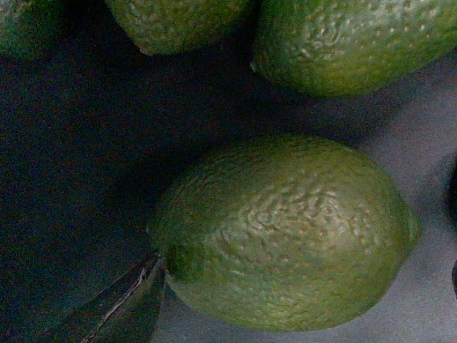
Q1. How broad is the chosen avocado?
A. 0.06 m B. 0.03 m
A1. A

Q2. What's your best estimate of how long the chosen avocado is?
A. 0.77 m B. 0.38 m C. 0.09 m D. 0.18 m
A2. C

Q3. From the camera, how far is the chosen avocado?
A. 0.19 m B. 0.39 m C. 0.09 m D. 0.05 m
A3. C

